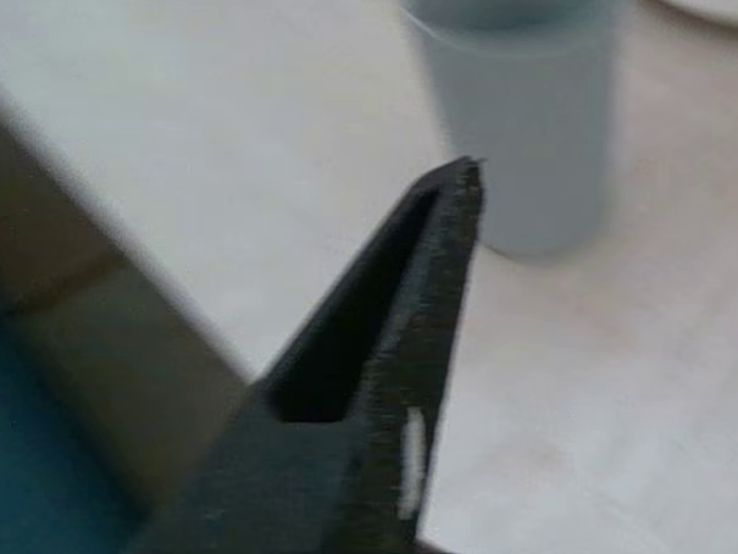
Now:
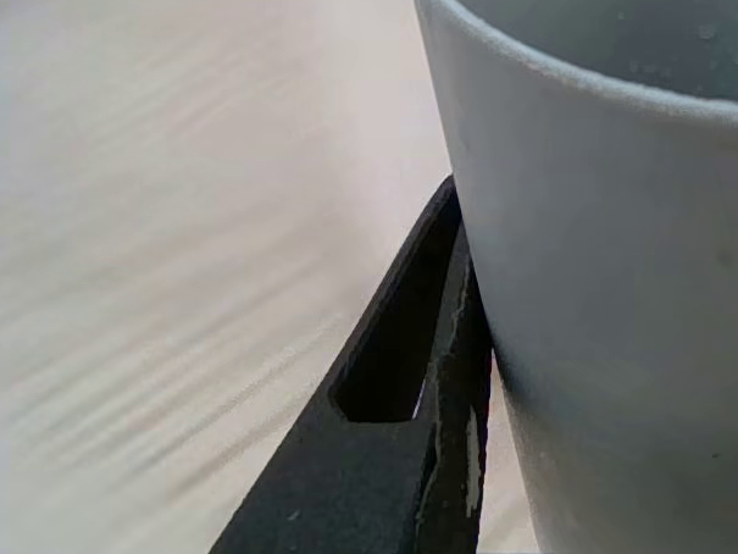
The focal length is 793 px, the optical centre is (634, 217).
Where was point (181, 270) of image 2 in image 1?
out of view
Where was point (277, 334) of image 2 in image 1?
hidden
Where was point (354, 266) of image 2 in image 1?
out of view
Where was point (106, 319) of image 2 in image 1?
out of view
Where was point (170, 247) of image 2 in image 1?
out of view
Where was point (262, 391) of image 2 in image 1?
hidden
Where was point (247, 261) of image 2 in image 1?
out of view
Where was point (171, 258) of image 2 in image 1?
out of view
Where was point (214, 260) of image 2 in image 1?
out of view
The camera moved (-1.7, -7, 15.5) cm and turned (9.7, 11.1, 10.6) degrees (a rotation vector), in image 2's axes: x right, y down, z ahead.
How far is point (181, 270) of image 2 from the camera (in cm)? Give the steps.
In image 1: out of view, so can't triangulate
Depth ≈ 39.3 cm
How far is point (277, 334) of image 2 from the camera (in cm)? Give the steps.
In image 1: hidden, so can't triangulate
Depth ≈ 34.9 cm
